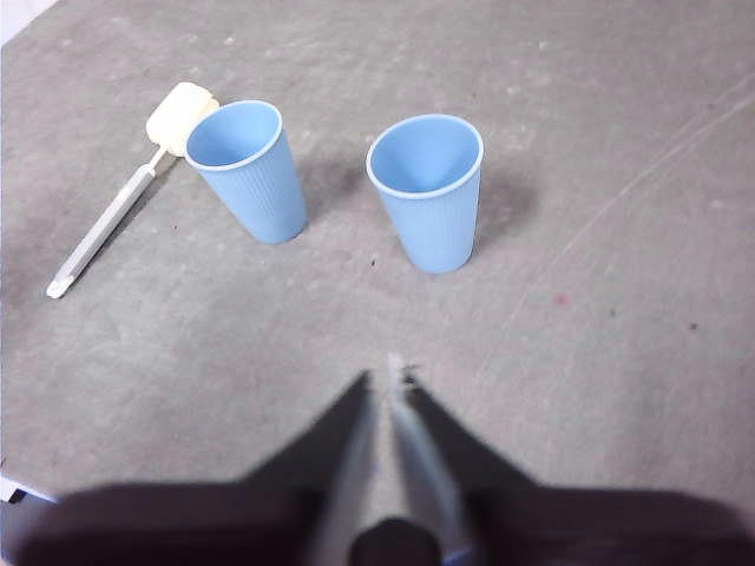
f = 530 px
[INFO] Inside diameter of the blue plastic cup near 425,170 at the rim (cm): 7.5 cm
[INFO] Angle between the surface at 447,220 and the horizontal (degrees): 83 degrees
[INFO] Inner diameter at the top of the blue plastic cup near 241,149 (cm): 7.5 cm
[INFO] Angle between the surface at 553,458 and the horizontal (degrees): 0 degrees
